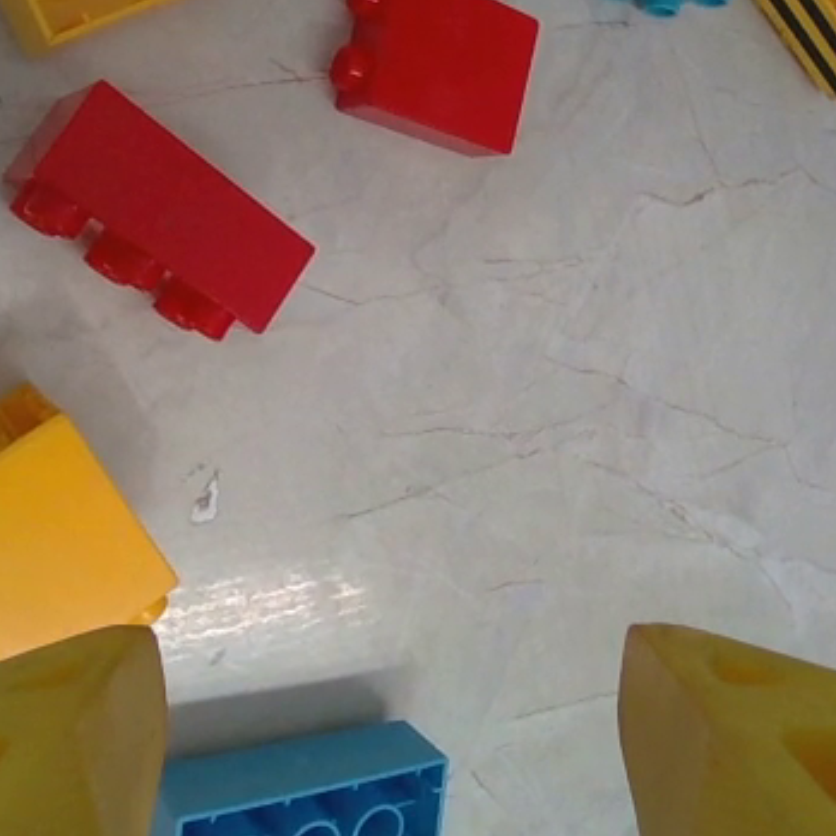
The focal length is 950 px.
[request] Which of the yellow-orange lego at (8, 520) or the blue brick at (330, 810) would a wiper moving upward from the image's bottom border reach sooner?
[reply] The blue brick.
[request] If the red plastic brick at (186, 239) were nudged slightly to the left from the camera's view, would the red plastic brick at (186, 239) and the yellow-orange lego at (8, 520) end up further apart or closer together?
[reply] Closer together.
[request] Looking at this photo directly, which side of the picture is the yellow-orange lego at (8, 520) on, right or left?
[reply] Left.
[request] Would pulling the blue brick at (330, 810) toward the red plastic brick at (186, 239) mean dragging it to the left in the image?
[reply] Yes.
